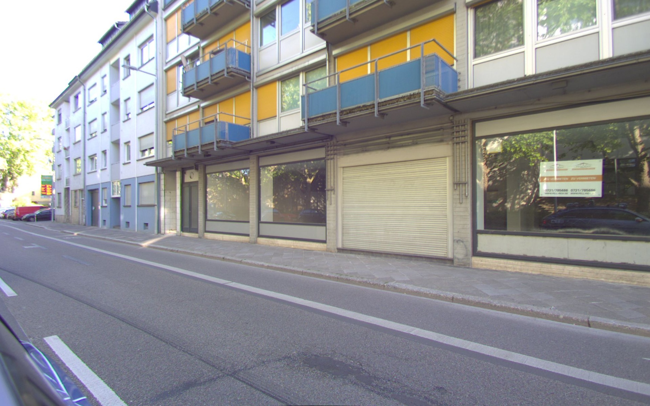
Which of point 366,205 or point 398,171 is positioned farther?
point 366,205

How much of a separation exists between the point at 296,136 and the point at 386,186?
318cm

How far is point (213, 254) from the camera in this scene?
11.1 metres

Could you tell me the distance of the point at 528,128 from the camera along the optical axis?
7094 mm

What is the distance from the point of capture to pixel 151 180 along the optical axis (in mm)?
19530

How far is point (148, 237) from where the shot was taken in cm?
1816

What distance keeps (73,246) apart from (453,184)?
16.0 meters

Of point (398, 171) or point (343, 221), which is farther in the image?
point (343, 221)

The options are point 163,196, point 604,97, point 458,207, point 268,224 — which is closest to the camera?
point 604,97

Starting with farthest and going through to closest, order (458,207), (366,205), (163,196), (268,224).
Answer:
(163,196), (268,224), (366,205), (458,207)

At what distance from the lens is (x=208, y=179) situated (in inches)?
627

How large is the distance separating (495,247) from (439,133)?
9.59 feet

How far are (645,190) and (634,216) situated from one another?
48.0 inches

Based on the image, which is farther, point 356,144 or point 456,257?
point 356,144

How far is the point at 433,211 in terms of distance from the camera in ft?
27.8

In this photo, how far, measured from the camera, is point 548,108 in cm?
680

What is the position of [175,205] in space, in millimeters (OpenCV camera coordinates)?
(-8053, 209, 18886)

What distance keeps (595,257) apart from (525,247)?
1142 millimetres

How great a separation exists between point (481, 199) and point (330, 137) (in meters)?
4.63

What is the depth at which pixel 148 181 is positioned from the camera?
19.9 m

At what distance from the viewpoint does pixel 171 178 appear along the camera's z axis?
18688mm

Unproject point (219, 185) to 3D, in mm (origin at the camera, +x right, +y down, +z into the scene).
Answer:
(-4878, -785, 16356)

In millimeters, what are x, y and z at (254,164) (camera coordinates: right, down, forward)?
(-2546, -1390, 13131)
